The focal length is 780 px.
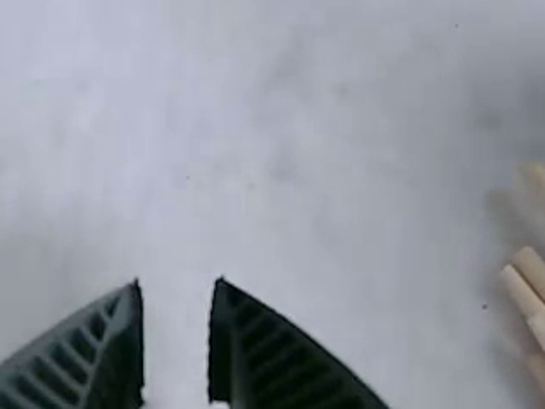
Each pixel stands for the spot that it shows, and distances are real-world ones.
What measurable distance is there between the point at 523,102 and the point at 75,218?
0.103 meters

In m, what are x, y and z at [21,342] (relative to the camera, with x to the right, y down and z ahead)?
(-0.055, 0.031, 0.170)

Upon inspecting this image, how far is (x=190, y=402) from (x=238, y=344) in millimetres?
59

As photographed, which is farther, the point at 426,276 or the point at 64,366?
the point at 426,276

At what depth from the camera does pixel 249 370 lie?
110 millimetres

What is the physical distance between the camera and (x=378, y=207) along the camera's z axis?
177 mm

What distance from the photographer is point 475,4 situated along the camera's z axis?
0.186 m

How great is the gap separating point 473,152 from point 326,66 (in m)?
0.037

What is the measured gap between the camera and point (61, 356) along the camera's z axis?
10.8cm

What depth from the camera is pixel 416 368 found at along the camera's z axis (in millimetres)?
172

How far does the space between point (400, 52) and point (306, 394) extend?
0.332 feet

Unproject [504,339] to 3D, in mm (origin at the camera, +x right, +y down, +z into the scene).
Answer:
(47, 28, 174)

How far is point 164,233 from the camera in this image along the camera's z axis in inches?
6.89

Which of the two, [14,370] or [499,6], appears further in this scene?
[499,6]

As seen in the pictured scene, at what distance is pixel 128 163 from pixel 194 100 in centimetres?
2.1

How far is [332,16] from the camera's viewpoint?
18.5 cm

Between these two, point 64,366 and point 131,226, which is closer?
point 64,366

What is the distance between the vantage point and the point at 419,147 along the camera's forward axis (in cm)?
18.0

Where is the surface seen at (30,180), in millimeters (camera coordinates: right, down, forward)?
(-56, -5, 176)

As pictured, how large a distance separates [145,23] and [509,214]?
0.092 m

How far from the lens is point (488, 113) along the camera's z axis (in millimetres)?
182
